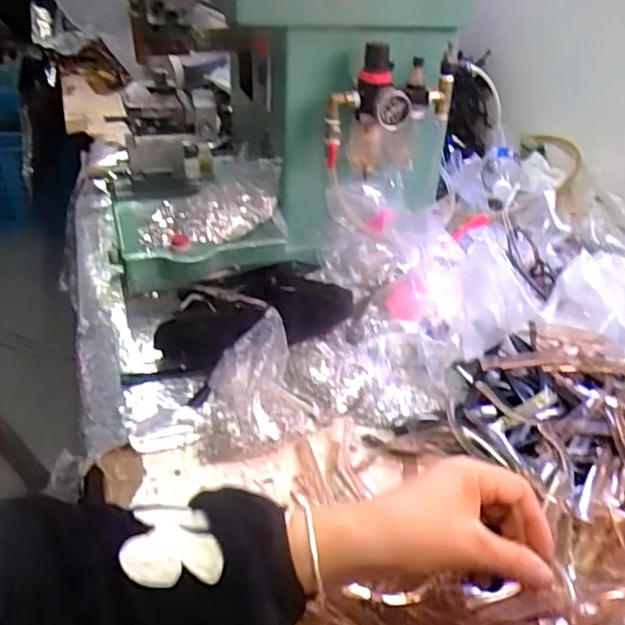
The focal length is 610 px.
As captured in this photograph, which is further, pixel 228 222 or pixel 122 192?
pixel 122 192

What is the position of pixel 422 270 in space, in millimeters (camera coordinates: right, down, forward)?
(127, -49, 698)

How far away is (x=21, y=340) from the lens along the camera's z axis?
186.2 centimetres

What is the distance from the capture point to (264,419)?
0.573 m

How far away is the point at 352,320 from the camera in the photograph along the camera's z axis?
706 millimetres

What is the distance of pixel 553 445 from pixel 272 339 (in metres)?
0.276

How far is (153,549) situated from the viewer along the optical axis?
0.354 meters

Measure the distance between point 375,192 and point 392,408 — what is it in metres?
0.277

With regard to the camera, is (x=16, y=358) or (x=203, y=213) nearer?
(x=203, y=213)

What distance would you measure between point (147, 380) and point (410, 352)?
0.887 feet

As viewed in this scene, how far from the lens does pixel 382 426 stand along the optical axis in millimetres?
606

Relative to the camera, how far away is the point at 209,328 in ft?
2.062

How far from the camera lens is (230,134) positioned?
99.9cm

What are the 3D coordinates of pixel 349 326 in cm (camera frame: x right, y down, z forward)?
(4.2, 1.6, 70.2)

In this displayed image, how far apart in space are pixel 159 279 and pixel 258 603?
45.3 cm

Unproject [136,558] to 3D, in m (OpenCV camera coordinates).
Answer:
(-0.095, 0.133, 0.349)

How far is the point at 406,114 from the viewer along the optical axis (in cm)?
66.8

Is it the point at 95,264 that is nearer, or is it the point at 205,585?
the point at 205,585

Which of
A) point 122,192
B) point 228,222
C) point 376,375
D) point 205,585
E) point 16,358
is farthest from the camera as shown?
point 16,358

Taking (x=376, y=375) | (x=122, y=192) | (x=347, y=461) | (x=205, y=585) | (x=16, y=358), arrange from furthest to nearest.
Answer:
(x=16, y=358) → (x=122, y=192) → (x=376, y=375) → (x=347, y=461) → (x=205, y=585)

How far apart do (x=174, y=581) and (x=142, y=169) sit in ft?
1.926

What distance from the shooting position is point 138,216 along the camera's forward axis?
0.763 m

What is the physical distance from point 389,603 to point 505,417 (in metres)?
0.232
